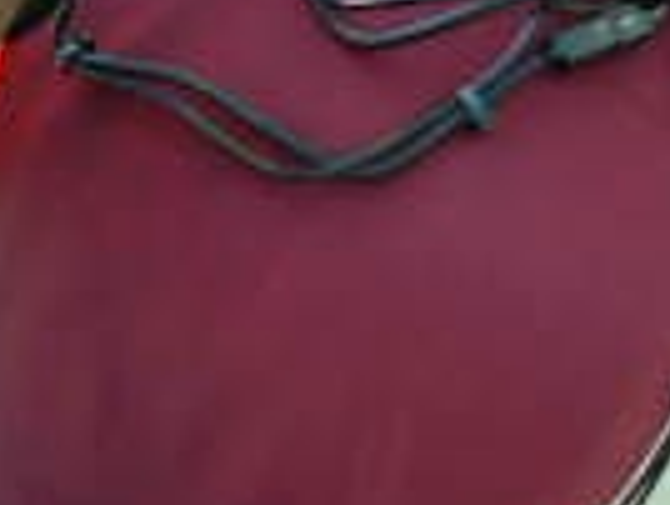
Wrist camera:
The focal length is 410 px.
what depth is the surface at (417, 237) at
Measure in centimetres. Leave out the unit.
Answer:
11.7
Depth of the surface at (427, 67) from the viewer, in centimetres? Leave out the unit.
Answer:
12.4
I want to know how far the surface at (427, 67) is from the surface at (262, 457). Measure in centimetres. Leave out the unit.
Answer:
13.2
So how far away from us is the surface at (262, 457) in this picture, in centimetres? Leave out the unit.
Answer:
11.1
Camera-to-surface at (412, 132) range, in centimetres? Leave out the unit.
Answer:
11.8
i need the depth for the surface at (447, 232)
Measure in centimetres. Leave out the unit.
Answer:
11.6
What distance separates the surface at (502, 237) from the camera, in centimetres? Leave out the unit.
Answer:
11.6
